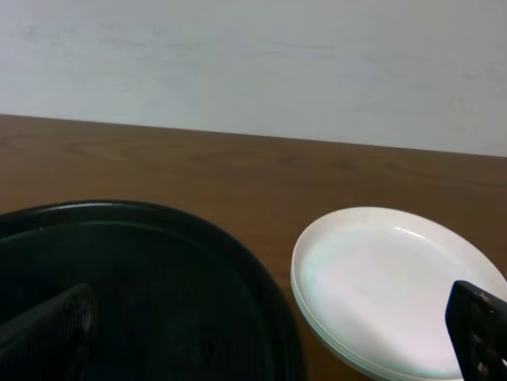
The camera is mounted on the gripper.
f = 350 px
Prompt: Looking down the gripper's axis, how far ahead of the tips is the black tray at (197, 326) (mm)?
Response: Ignoring sideways offset, the black tray at (197, 326) is ahead of the fingertips along the gripper's pointing direction by 134 mm.

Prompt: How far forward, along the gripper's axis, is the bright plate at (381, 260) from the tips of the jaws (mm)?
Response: The along-axis distance from the fingertips to the bright plate at (381, 260) works out to 215 mm.

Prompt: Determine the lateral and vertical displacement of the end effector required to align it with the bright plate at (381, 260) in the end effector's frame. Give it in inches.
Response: The in-plane displacement from the gripper axis to the bright plate at (381, 260) amounts to 4.5 in right and 5.6 in down.

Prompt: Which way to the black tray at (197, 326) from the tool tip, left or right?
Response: In this image, the black tray at (197, 326) sits on the gripper's left.

